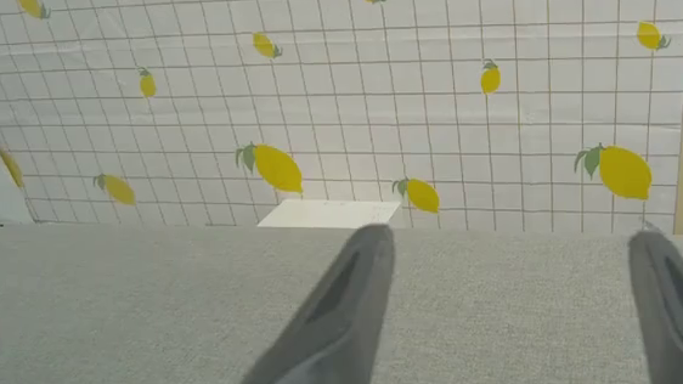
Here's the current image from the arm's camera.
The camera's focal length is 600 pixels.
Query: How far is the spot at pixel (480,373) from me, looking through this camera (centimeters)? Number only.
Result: 29.4
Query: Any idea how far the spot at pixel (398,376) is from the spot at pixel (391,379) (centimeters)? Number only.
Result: 0.3
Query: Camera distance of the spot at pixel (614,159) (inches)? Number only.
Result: 33.6
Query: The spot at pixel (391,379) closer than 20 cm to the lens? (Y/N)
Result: N
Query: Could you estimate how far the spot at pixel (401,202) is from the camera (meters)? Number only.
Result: 1.038
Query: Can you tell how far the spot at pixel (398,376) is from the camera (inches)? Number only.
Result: 12.1
